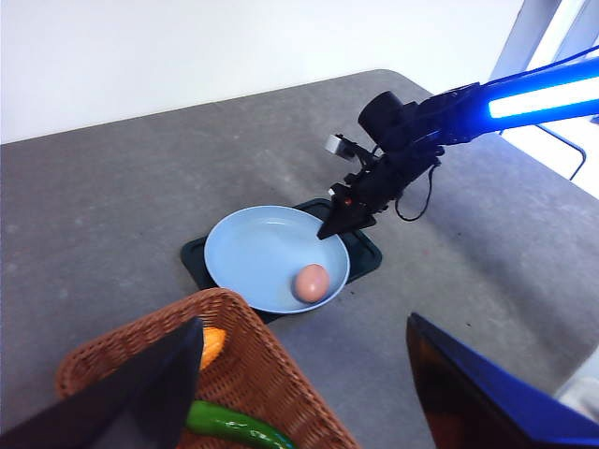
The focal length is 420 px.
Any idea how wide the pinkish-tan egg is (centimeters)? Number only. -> 4.7
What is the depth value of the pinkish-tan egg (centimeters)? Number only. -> 56.0
